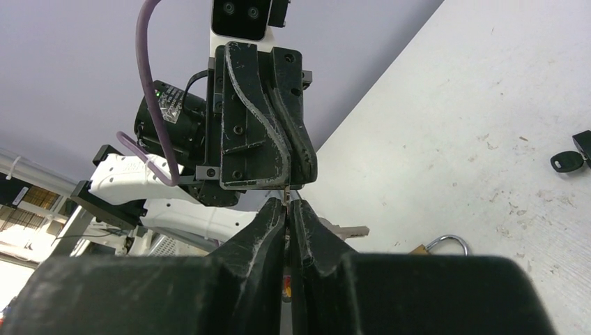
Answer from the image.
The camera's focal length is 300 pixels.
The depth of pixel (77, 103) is 62.6 centimeters.
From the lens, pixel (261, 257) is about 7.5 centimeters away.
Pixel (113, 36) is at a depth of 59.1 centimeters.
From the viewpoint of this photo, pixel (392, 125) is 64.0 centimeters away.
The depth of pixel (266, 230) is 10.0 centimeters.
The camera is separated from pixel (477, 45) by 56.9 centimeters.
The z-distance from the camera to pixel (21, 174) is 63.3 centimeters.
